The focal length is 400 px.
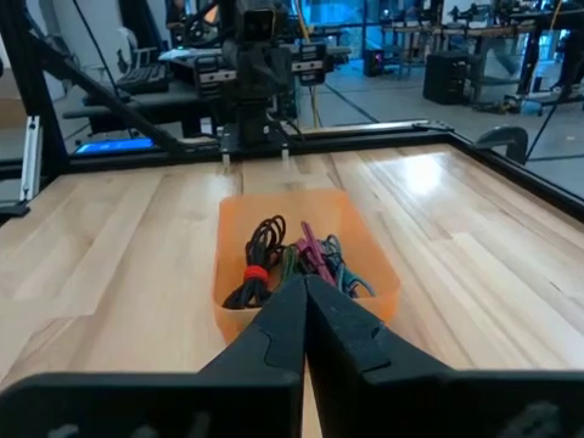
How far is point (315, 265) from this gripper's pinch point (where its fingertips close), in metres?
0.23

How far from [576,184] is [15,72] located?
305.6 cm

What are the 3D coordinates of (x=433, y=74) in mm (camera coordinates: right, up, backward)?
(1756, 1794, -5013)

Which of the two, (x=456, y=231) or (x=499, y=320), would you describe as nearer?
(x=499, y=320)

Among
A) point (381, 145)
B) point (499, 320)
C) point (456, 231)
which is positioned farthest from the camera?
point (381, 145)

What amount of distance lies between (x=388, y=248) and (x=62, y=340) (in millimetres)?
324

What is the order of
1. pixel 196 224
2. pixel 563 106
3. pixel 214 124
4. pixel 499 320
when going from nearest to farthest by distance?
1. pixel 499 320
2. pixel 196 224
3. pixel 214 124
4. pixel 563 106

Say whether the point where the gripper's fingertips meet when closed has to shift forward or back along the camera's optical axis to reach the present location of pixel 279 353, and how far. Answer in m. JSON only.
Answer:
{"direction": "back", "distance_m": 0.047}

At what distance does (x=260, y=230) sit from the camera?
38.8 cm

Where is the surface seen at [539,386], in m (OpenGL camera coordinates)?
(0.022, -0.015, -0.037)

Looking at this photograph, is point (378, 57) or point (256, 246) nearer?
point (256, 246)

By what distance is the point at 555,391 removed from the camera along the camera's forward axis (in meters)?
0.04

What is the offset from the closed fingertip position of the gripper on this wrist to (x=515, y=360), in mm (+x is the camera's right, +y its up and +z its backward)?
(156, -82, -181)

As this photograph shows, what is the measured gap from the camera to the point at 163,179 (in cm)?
64.5

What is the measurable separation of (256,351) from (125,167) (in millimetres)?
714

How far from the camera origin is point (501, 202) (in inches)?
20.63

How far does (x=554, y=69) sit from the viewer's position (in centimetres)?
463.0

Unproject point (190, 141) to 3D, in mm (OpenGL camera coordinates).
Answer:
(-215, 163, -823)

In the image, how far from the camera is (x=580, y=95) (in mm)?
4447

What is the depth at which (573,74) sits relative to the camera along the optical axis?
4364 millimetres

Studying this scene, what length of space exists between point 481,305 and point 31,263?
18.20 inches

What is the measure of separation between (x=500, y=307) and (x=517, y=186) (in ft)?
0.94

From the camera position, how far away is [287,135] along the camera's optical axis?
0.73 metres

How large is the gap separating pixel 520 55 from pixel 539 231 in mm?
5253

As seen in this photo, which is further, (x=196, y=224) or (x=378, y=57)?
(x=378, y=57)

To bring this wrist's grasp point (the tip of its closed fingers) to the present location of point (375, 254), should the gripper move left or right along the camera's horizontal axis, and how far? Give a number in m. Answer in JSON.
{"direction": "right", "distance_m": 0.064}

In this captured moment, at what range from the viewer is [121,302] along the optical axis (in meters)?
0.36
